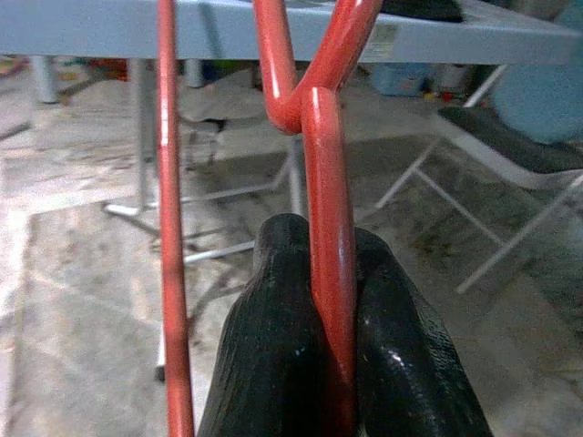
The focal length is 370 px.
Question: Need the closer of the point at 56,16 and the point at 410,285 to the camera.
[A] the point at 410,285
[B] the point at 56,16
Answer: A

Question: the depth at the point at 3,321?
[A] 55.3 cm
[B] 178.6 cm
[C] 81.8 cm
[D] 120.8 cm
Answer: C

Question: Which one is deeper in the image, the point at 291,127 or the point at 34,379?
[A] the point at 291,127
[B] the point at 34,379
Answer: B

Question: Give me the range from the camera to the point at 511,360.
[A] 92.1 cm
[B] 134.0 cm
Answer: A

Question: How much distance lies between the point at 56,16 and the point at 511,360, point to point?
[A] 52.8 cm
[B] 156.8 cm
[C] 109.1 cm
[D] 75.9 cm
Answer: C

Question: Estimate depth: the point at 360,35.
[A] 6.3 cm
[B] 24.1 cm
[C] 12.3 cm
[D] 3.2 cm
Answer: A

